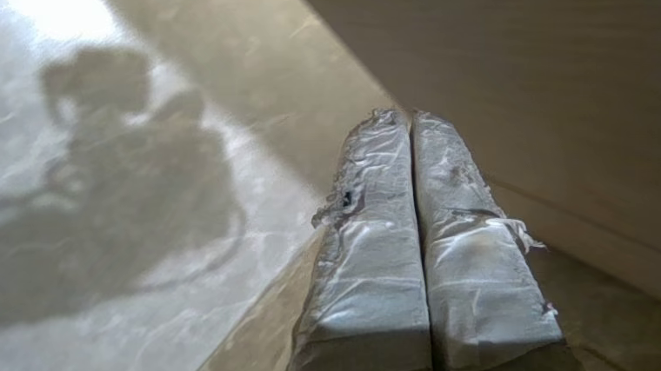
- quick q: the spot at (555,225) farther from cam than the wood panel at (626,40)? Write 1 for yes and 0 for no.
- 1
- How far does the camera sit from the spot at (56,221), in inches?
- 18.5 in
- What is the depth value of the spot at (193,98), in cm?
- 48.9 cm
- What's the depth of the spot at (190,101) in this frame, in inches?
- 19.2 in
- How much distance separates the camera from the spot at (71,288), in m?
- 0.489 m
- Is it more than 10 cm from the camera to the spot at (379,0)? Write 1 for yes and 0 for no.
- 1
